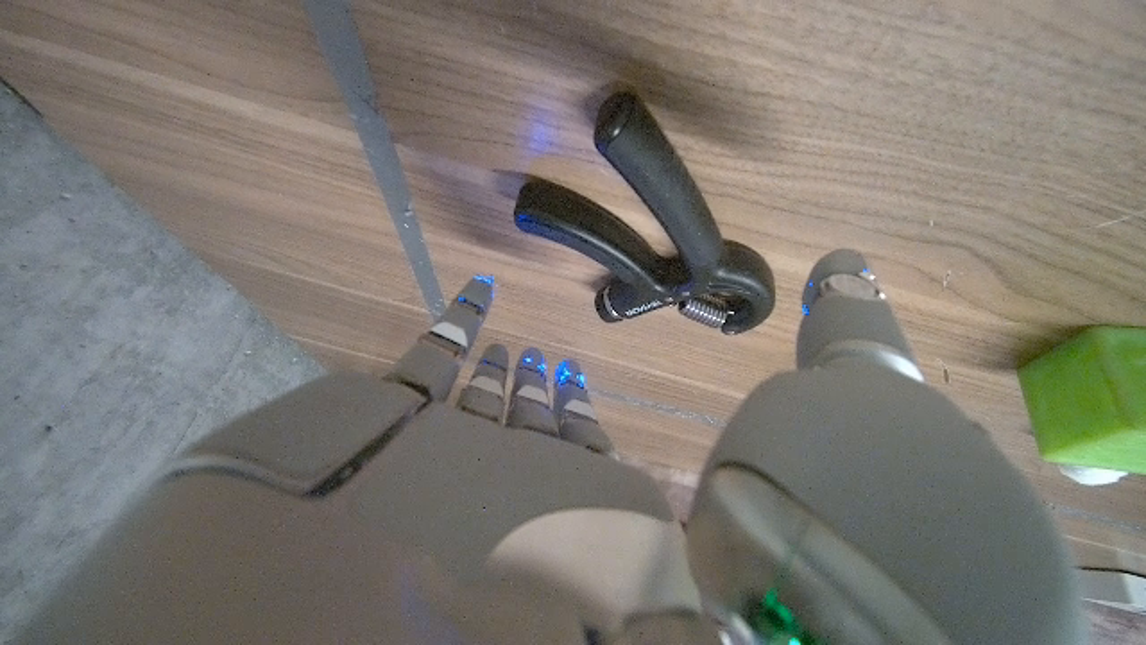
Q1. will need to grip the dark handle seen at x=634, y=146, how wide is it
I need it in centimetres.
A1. 2.0 cm.

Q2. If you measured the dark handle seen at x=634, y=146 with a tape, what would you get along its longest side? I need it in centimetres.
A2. 8.5 cm.

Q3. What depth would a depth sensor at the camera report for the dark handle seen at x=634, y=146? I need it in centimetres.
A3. 14.7 cm.

